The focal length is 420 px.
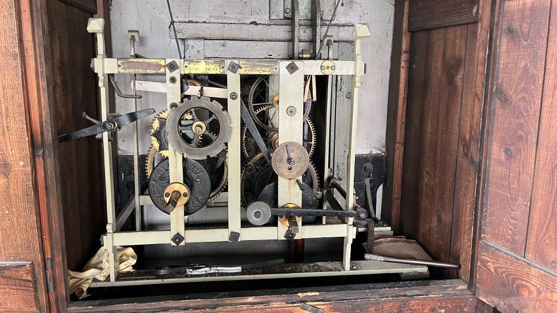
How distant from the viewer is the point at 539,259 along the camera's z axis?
1.46 metres

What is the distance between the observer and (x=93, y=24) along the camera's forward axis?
4.96 feet

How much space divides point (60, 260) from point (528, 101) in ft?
5.75

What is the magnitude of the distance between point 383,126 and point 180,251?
1382 millimetres

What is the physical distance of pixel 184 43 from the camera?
2199 millimetres

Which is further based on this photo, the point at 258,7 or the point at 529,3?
the point at 258,7

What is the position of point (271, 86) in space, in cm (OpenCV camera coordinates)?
(-3, -32, 197)

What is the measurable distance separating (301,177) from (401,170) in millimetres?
890

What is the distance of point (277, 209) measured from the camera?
1709 mm

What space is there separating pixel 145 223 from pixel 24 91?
3.73ft

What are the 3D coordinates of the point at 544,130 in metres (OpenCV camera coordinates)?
(0.89, -0.09, 1.42)

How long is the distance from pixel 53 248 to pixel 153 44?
3.76ft

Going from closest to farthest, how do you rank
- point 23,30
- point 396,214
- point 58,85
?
point 23,30, point 58,85, point 396,214

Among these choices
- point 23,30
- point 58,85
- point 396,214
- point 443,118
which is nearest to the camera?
point 23,30

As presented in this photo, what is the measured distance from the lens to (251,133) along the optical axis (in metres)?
1.71

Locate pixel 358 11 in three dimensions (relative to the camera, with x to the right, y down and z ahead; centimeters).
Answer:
(44, -79, 231)

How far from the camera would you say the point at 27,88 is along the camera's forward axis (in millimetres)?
1414

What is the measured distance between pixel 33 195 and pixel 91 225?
0.68 meters

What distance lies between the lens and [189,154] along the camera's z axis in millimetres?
1627

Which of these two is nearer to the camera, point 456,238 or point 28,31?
point 28,31

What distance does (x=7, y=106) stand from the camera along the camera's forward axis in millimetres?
1397

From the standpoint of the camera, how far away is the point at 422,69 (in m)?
2.17
